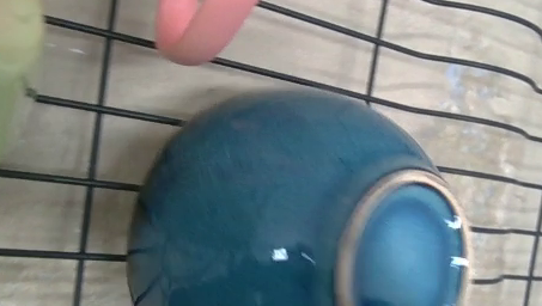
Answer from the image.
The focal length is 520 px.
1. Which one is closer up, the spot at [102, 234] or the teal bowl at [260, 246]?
The teal bowl at [260, 246]
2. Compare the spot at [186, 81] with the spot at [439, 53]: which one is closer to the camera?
The spot at [186, 81]
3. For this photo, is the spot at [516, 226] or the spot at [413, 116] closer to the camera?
The spot at [413, 116]
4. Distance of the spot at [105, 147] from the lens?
20.1 cm
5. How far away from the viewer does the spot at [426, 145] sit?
27.8 cm
